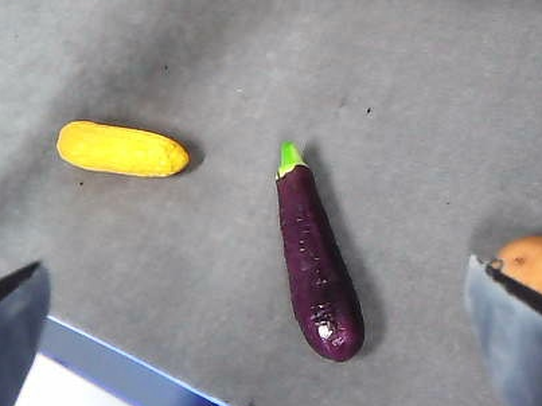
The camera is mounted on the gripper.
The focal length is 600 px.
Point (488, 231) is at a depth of 17.0 in.
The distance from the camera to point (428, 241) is 17.5 in.
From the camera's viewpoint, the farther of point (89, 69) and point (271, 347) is point (89, 69).
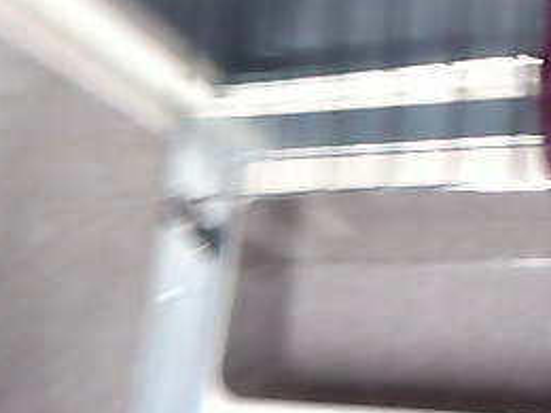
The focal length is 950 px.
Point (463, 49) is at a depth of 14.6 in.
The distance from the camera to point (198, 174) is 16.7 in.
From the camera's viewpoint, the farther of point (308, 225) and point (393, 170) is point (308, 225).
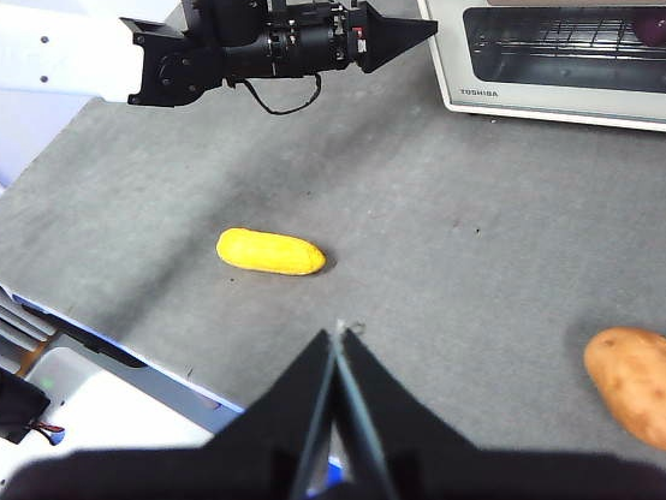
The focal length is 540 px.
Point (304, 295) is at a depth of 22.5 in.
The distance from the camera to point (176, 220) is 28.0 in.
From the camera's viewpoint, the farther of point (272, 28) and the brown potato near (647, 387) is point (272, 28).
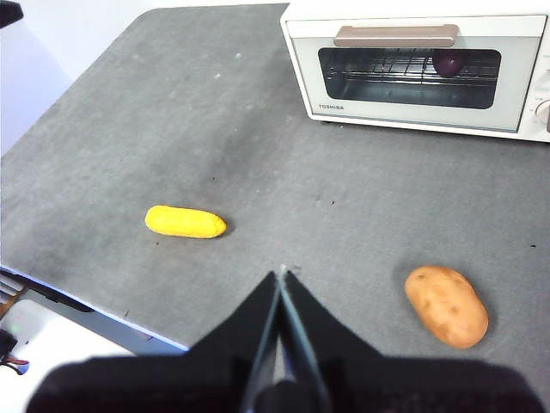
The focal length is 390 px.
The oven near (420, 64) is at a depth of 18.9 in.
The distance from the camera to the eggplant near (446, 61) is 18.2 in.
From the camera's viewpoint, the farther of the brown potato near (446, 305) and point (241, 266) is point (241, 266).
